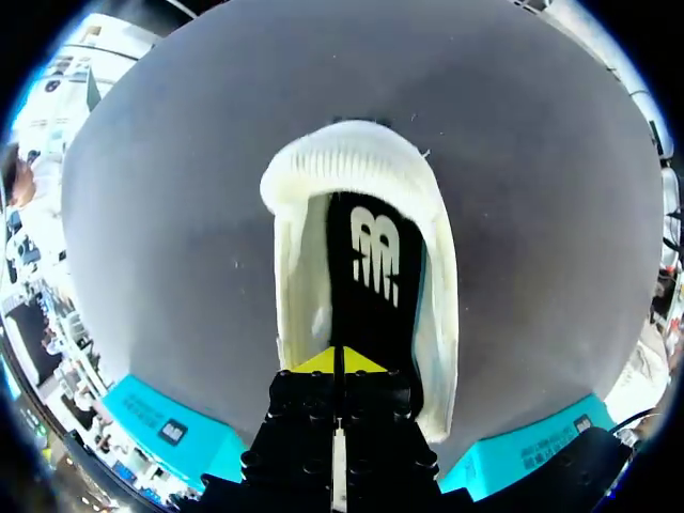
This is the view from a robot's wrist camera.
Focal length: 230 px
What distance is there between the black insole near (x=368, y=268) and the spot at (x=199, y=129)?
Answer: 0.201 metres
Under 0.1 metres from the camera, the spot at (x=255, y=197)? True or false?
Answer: false
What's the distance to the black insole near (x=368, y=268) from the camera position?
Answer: 0.133 metres
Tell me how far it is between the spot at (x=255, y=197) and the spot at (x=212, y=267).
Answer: 0.084 metres
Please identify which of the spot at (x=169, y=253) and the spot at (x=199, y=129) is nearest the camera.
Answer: the spot at (x=199, y=129)
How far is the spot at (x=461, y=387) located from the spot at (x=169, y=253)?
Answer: 0.354 metres
